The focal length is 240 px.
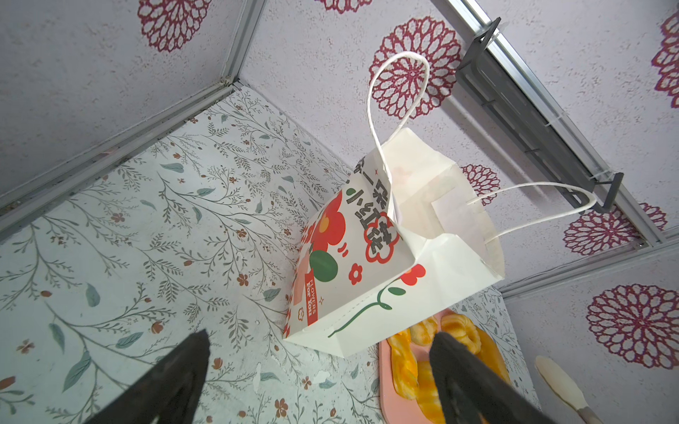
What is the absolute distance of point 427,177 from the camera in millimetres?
367

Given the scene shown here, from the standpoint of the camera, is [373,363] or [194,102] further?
[194,102]

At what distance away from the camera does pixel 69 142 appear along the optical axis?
34.2 cm

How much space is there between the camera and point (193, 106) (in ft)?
1.731

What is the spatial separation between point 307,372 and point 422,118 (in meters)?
0.616

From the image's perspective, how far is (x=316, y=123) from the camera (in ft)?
2.331

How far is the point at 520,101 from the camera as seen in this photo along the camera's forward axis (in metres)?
0.509

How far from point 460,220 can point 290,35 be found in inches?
22.14

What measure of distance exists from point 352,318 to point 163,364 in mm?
282

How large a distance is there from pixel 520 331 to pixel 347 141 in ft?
2.872

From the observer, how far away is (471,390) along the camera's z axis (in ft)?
0.229

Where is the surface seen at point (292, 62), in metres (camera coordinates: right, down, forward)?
(-0.070, -0.363, 0.627)

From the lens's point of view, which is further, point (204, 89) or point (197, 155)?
point (204, 89)

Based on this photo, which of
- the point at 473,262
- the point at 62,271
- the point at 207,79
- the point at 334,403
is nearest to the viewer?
the point at 473,262

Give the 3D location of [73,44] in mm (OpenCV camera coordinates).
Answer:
(-281, -179, 272)

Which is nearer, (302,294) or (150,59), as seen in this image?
(302,294)

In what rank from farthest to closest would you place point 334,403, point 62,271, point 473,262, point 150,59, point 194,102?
1. point 194,102
2. point 150,59
3. point 334,403
4. point 62,271
5. point 473,262

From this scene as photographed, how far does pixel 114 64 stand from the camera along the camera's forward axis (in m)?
0.336

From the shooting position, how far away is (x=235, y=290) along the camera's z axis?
349 mm

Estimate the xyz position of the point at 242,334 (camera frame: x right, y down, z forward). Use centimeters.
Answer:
(-10.5, 15.8, 32.4)

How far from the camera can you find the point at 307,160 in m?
0.618

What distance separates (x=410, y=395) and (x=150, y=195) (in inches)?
20.17

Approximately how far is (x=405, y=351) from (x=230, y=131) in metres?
0.541
